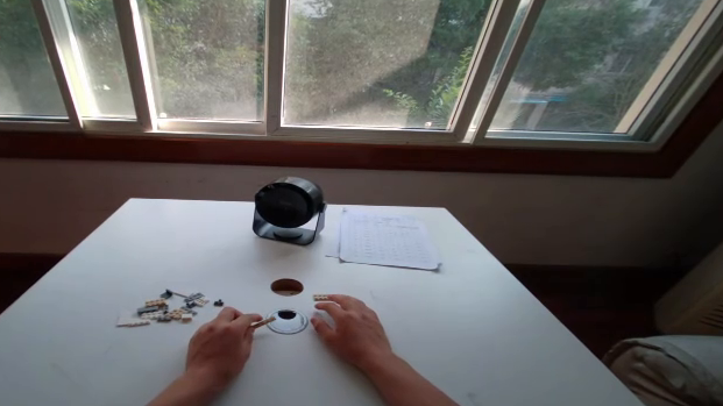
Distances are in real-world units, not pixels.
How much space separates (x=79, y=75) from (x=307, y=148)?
0.91 meters

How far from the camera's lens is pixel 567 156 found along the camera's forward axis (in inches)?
74.76

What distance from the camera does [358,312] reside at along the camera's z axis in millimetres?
531

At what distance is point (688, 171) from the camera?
2000 millimetres

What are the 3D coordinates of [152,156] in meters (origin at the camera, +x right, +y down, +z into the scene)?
(-0.830, -0.251, 1.329)

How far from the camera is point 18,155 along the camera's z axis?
1.28 meters

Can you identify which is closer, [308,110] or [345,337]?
[345,337]

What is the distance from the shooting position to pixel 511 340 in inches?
23.85

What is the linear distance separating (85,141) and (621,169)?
7.827 ft

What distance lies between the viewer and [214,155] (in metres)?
1.44

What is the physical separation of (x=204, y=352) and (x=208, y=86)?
6.87m

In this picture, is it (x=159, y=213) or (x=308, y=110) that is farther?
(x=308, y=110)

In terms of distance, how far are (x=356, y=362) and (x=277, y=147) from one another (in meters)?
1.23

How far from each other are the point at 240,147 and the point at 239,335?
1.18 m

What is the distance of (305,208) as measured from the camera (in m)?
0.75

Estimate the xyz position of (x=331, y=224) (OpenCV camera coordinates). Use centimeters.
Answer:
(-8.1, 7.2, 92.3)

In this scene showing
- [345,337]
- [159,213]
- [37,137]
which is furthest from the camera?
[37,137]

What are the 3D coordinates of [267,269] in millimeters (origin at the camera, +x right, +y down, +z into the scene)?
(-193, 179, 704)

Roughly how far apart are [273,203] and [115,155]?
1.01 metres

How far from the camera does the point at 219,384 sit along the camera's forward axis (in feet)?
1.25

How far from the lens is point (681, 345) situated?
1075 mm

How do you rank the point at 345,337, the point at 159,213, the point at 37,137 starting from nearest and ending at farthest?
the point at 345,337 < the point at 159,213 < the point at 37,137
